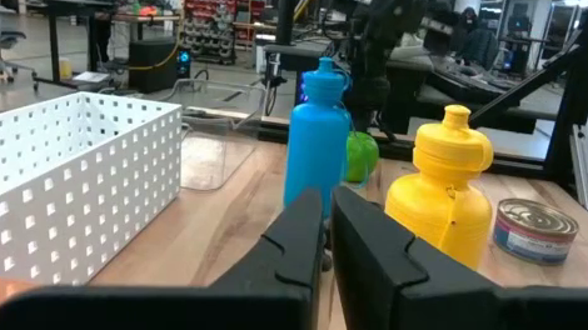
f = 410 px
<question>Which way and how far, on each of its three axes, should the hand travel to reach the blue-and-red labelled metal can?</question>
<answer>Right 0.262 m, down 0.206 m and forward 0.287 m.</answer>
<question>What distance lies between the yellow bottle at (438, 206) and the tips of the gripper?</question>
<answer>About 0.179 m.</answer>
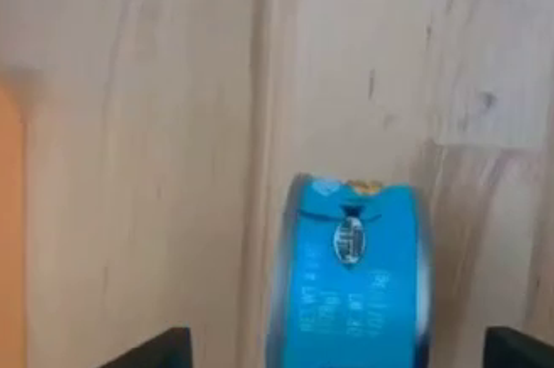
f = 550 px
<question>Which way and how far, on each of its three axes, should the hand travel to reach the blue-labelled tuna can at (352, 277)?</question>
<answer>Right 0.002 m, up 0.011 m and forward 0.010 m.</answer>
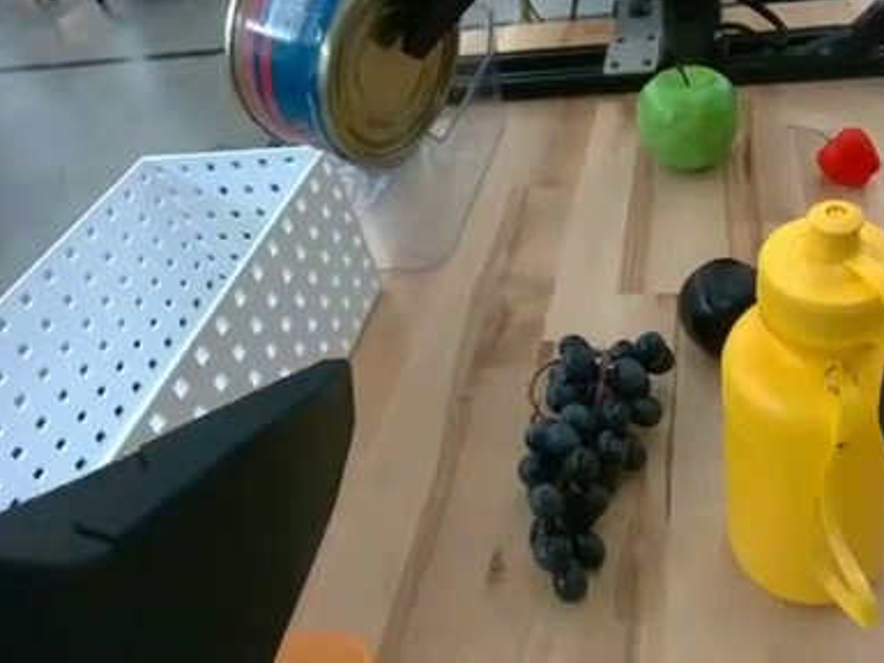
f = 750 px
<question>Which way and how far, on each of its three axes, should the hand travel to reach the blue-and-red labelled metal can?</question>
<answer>Left 0.083 m, up 0.020 m and forward 0.160 m.</answer>
